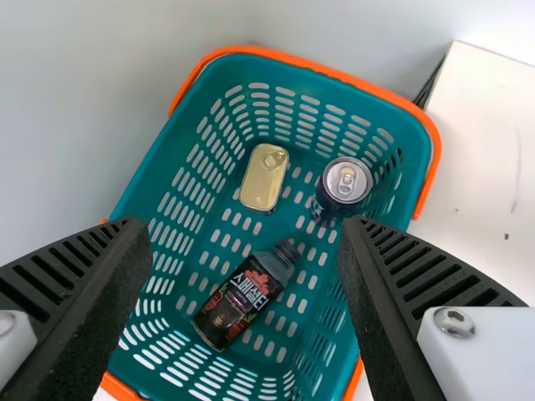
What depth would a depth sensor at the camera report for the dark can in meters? 0.363
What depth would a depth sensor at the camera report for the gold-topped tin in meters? 0.475
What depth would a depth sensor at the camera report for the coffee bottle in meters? 0.413
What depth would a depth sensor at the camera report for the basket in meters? 0.315
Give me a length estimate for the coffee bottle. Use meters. 0.163
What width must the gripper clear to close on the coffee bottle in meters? 0.059
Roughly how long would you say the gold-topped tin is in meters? 0.102
